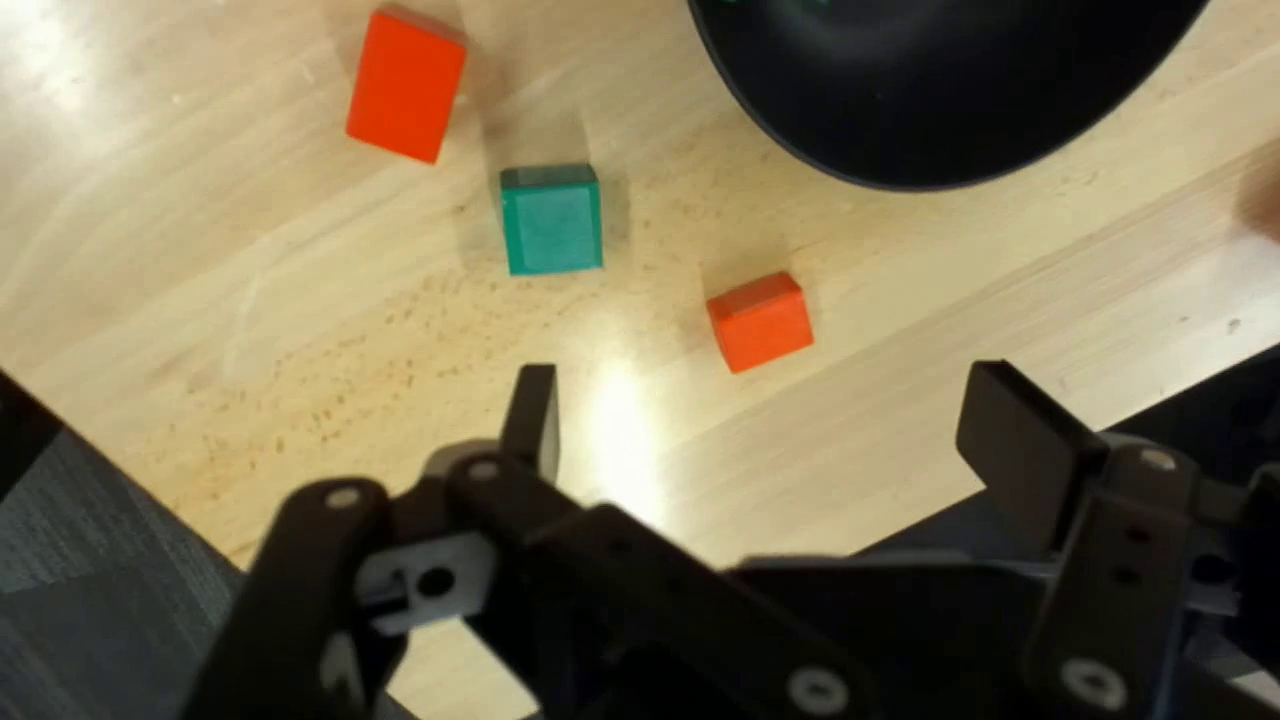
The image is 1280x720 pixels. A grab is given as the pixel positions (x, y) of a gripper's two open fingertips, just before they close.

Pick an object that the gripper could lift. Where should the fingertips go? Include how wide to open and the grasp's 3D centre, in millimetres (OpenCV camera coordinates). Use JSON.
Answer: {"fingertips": [[472, 216], [622, 206]], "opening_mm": 55, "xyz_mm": [-35, -56, 272]}

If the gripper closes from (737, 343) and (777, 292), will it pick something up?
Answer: No

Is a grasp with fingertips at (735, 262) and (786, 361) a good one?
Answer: Yes

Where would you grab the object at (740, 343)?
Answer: [[716, 372], [800, 260]]

